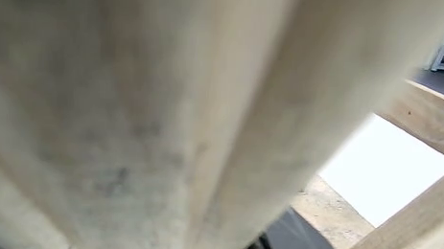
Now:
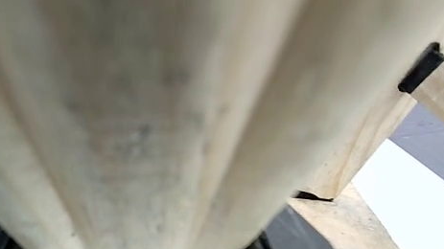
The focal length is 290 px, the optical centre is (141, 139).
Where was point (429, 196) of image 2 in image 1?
out of view
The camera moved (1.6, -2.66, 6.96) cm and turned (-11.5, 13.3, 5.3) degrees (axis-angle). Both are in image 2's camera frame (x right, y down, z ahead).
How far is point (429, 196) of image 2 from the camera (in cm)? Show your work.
In image 1: out of view, so can't triangulate
Depth ≈ 24.4 cm
